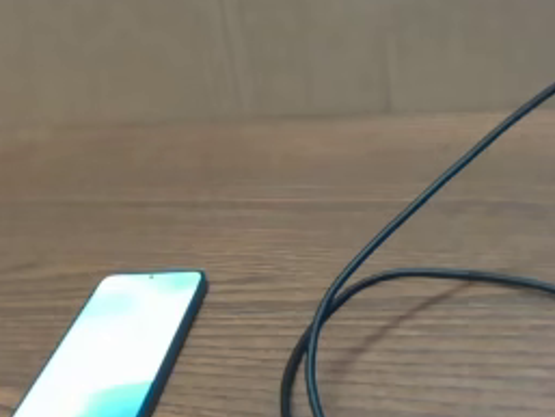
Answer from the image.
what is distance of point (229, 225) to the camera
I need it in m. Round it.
0.51 m
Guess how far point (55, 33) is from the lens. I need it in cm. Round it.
72 cm
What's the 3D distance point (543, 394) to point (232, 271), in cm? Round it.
21 cm
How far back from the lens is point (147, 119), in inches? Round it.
29 in
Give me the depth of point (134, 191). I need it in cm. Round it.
59 cm
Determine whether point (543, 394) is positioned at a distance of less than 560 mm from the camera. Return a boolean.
true
